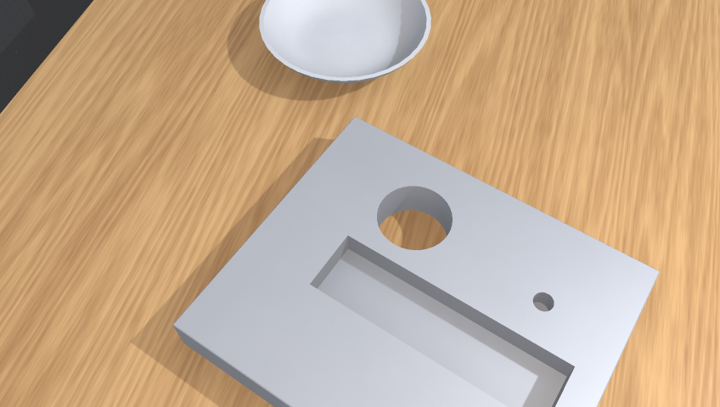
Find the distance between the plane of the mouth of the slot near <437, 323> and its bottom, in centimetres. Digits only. 1.4
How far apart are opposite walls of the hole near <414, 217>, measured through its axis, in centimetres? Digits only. 4.0
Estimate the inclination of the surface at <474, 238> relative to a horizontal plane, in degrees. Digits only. 0
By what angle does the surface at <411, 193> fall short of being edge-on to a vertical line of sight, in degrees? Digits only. 0
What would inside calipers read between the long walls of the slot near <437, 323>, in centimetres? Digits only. 3.4
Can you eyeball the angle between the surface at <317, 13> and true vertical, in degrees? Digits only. 76
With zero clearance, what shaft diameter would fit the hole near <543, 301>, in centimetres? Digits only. 1.0
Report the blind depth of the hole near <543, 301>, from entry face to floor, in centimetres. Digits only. 1.2
